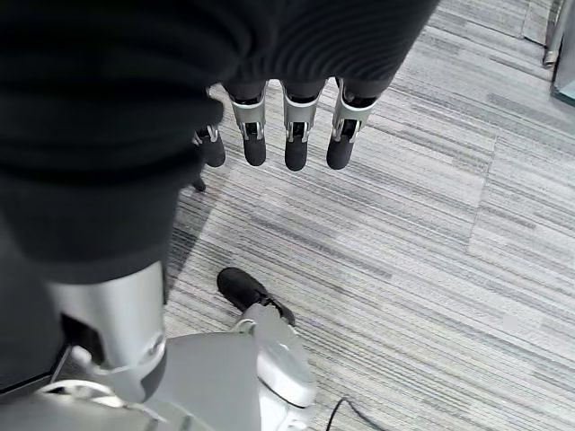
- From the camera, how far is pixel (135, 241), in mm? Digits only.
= 68
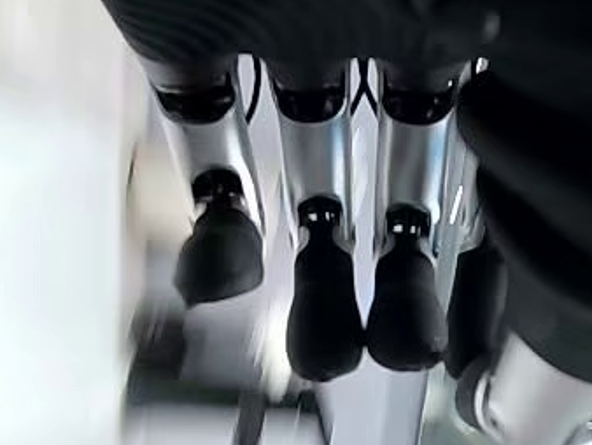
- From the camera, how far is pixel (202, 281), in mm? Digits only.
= 132
